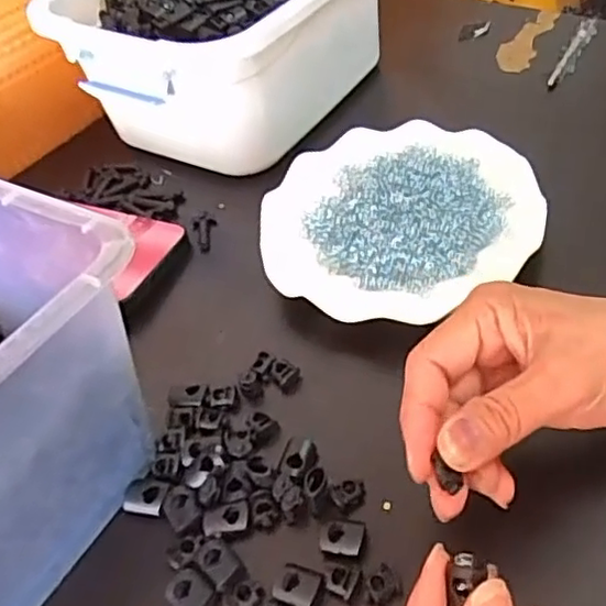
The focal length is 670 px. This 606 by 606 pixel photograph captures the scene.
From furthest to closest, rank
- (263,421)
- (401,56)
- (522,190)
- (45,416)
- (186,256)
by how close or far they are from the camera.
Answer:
(401,56) → (186,256) → (522,190) → (263,421) → (45,416)

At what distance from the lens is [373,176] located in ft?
1.537

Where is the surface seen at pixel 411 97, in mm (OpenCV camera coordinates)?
(101, -192, 603)

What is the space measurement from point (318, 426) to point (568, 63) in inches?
15.25

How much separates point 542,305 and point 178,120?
32.1cm

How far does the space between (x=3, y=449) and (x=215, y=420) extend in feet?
0.391

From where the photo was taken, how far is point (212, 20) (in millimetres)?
495

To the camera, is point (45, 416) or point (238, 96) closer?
point (45, 416)

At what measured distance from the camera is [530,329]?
0.901 ft

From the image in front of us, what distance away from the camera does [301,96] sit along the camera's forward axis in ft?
1.688

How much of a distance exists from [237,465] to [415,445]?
0.124 meters

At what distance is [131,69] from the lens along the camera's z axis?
18.84 inches

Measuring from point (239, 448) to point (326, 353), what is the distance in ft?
0.258

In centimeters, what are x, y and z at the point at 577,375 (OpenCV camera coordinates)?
(10.7, 2.9, 25.3)

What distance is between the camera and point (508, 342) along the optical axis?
279 mm

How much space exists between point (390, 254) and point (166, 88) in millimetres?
195

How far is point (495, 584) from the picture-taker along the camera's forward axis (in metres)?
0.232

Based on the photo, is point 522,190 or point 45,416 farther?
point 522,190

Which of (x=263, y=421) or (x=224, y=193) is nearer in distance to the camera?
(x=263, y=421)

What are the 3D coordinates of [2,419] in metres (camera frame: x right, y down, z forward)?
(-0.099, 0.037, 0.275)

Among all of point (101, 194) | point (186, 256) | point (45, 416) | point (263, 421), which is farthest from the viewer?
point (101, 194)

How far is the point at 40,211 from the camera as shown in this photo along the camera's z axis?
30.9cm

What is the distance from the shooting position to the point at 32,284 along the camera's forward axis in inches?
13.99
